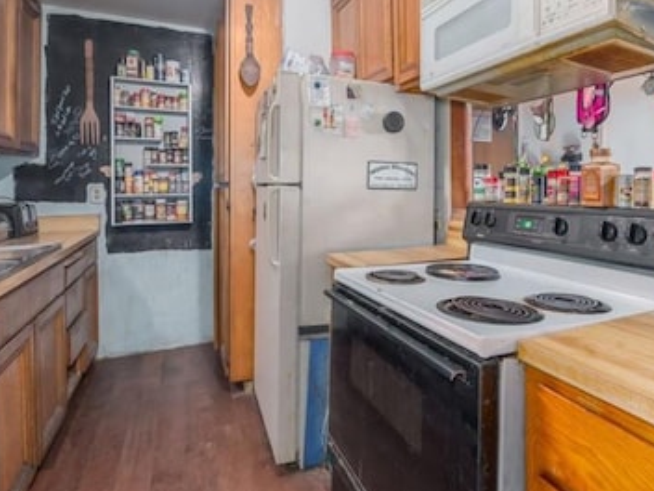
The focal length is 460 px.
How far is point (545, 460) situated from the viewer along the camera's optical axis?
2.69 feet

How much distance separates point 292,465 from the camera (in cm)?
211

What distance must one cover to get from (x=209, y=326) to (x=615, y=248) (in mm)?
3095

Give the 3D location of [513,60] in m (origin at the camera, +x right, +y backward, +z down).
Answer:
(0.54, -1.20, -0.53)

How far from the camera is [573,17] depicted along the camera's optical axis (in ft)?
3.18

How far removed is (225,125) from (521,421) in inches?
90.7

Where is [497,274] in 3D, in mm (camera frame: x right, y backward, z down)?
(557, -1446, 87)

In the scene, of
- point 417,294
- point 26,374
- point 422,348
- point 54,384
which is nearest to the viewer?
point 422,348

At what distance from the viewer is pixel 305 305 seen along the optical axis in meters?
1.97

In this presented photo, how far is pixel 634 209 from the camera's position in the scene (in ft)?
3.58

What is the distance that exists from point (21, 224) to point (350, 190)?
1894 millimetres

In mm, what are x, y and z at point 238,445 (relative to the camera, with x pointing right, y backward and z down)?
(-379, -2290, 889)

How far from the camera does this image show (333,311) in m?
1.52

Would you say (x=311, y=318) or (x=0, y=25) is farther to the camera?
(x=0, y=25)

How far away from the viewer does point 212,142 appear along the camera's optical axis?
3.47m

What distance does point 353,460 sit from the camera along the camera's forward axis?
1403mm

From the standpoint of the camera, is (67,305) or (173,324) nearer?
(67,305)

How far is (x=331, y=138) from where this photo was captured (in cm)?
190

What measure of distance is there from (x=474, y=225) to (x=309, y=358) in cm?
88

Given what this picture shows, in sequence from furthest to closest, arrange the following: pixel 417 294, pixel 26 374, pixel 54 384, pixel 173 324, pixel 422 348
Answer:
pixel 173 324 → pixel 54 384 → pixel 26 374 → pixel 417 294 → pixel 422 348

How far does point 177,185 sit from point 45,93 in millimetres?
1008

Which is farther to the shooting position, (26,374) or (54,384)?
(54,384)

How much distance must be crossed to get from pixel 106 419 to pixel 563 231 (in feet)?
7.84
